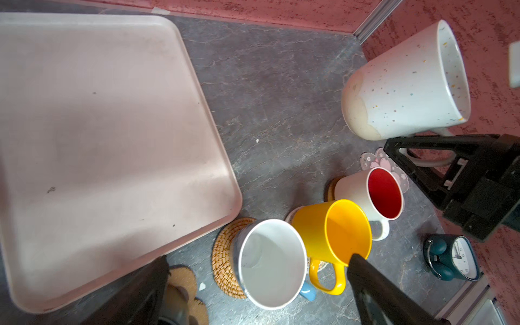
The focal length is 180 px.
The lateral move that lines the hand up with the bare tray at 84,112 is 9.9 inches left.
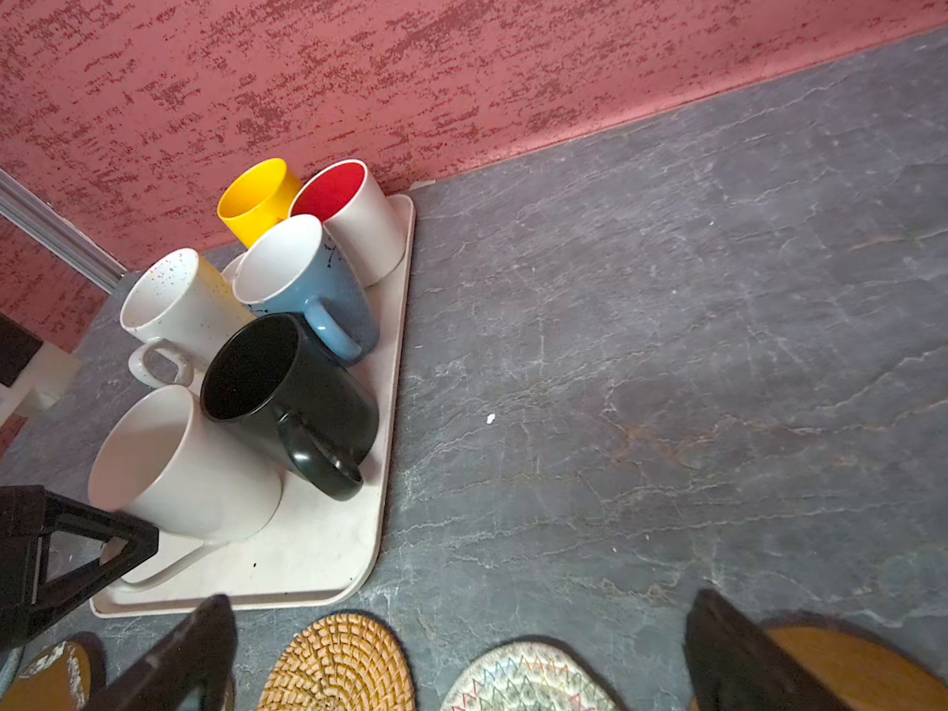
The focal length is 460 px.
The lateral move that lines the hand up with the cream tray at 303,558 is 4.0 inches left.
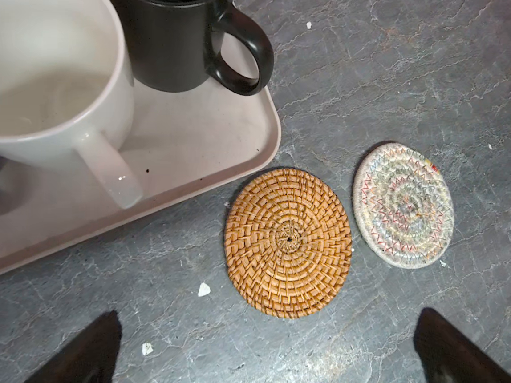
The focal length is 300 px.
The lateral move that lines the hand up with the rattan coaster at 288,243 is 0.7 inches right.
